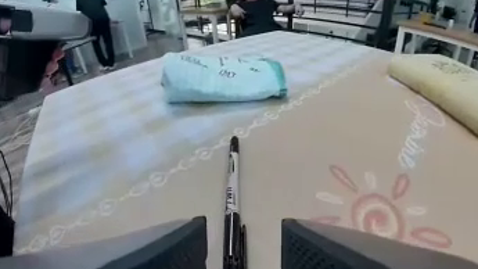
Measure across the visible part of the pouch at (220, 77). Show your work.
True span ~ 18.0 cm
Opposite edges: (161, 79), (284, 75)
Apparent span = sqrt((284 - 161)**2 + (79 - 75)**2) = 123 px
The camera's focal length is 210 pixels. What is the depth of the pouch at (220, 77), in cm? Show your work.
Depth = focal length * true span / apparent span = 210 * 18.0 / 123 = 30.7 cm
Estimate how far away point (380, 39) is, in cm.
205.2
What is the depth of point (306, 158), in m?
0.194
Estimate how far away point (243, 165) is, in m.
0.191
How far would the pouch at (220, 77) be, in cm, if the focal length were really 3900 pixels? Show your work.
Depth = focal length * true span / apparent span = 3900 * 18.0 / 123 = 570.7 cm
